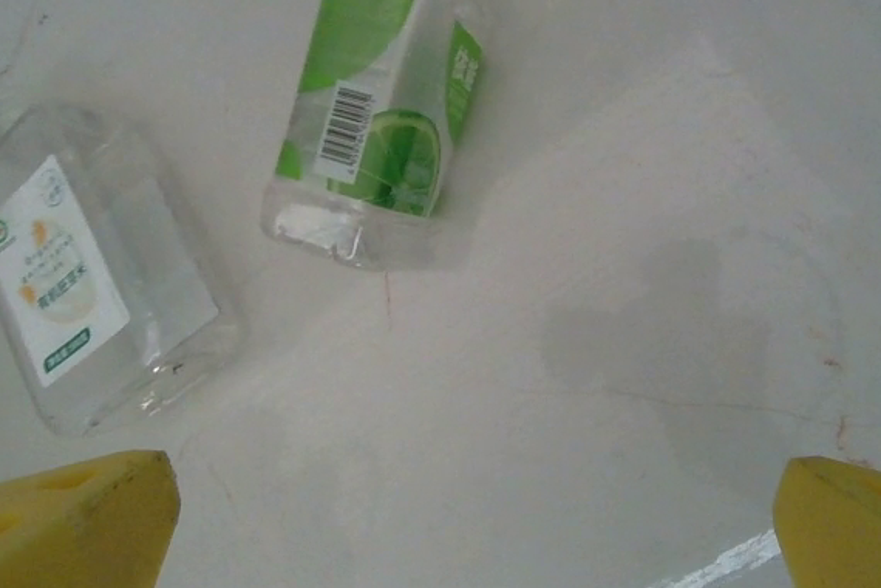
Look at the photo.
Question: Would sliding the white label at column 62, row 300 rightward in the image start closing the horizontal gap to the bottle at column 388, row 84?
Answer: Yes

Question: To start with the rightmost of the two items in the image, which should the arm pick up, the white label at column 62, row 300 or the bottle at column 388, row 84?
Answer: The bottle

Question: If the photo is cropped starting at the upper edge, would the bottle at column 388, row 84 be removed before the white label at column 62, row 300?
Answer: Yes

